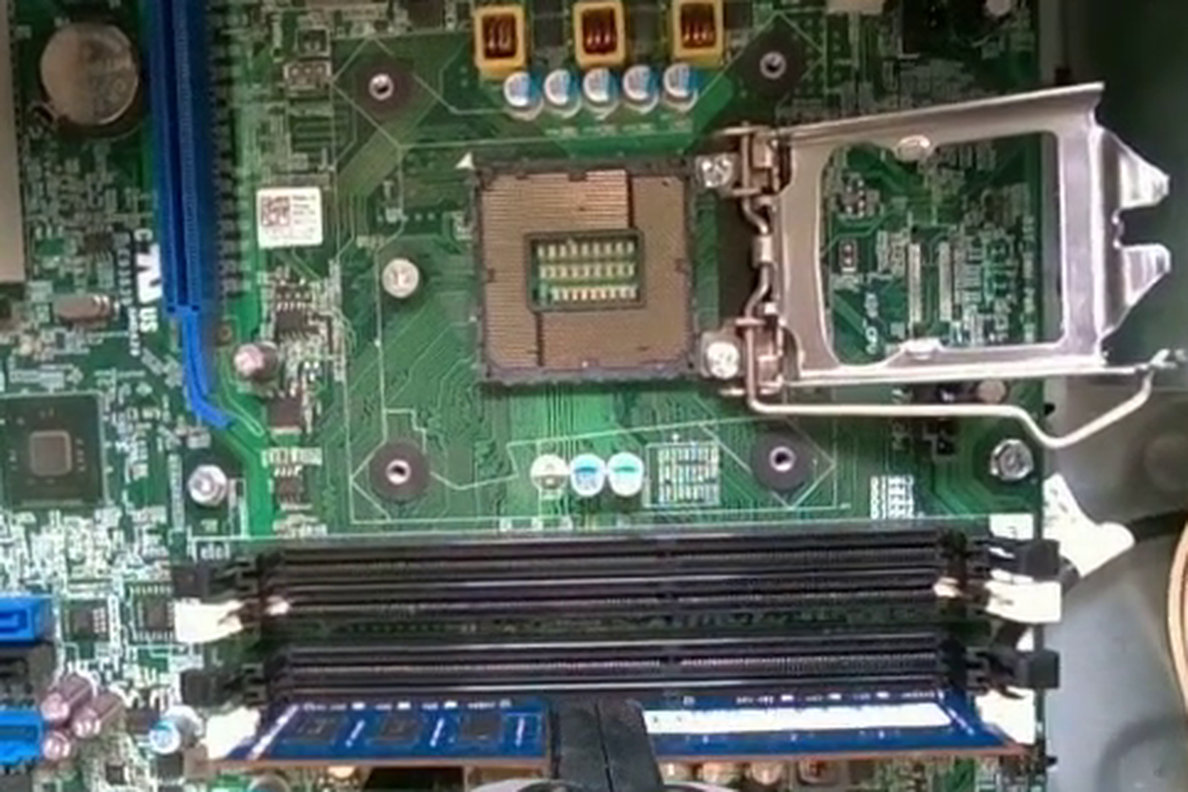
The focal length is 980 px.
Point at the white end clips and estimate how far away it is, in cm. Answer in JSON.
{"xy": [1007, 596], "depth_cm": 17.3}
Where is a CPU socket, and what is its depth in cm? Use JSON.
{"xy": [589, 271], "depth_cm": 18.8}
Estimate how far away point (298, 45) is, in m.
0.190
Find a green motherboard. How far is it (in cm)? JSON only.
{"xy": [355, 421], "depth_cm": 19.4}
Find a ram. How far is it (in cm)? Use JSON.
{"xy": [407, 726], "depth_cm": 18.2}
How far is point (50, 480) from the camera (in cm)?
19.8
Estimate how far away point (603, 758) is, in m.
0.138
